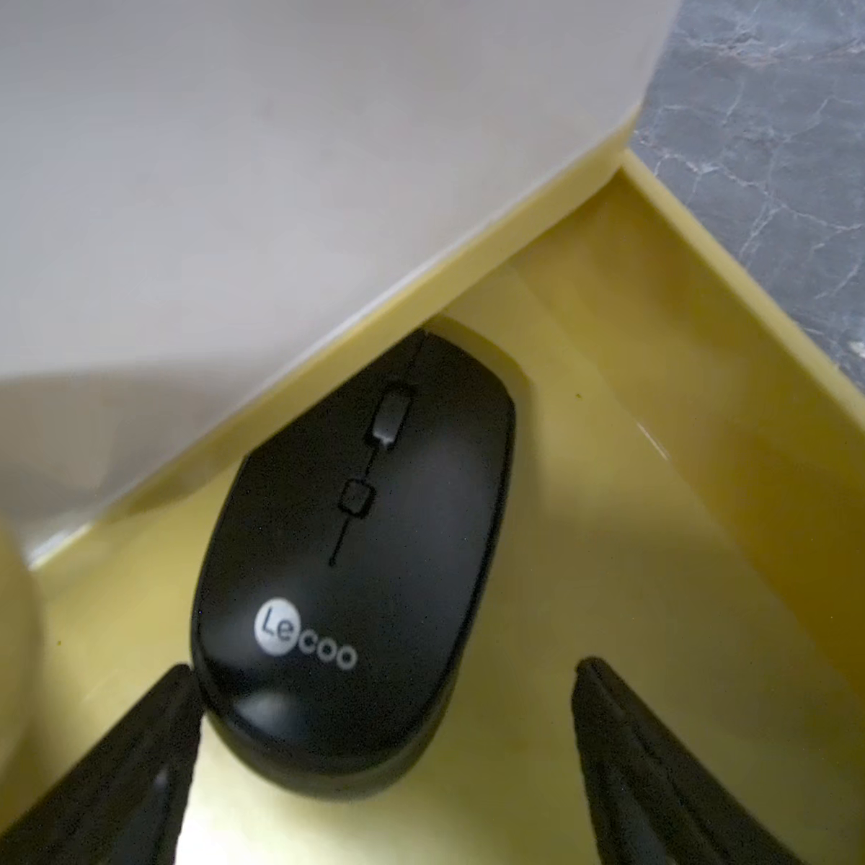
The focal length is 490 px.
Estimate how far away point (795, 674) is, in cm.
10.5
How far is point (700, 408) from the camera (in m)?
0.10
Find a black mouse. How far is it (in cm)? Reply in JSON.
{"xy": [359, 524], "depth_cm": 9.8}
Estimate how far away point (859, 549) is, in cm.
8.2
